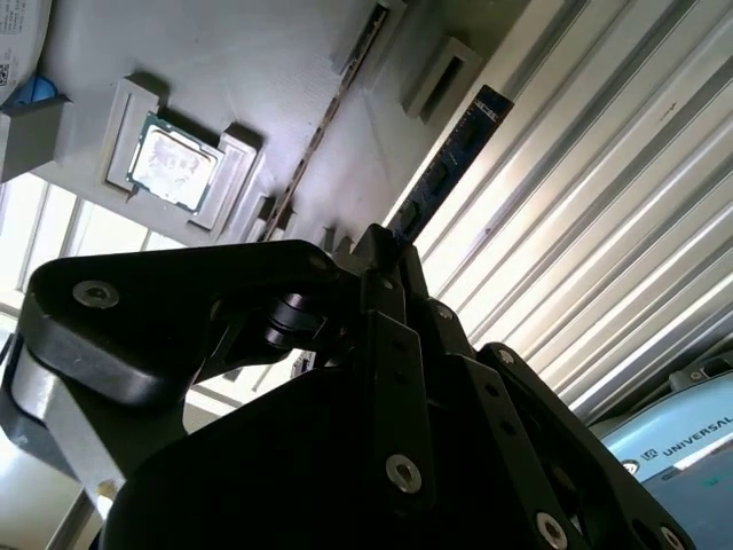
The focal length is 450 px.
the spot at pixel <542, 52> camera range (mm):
203
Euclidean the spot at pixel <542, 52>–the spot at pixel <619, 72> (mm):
38
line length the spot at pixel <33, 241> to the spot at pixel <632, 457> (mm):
386
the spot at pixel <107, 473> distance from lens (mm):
63
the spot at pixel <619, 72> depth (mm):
208
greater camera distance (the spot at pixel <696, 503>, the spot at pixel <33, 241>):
spot at pixel <696, 503>
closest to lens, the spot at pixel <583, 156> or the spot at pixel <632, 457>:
spot at pixel <583, 156>
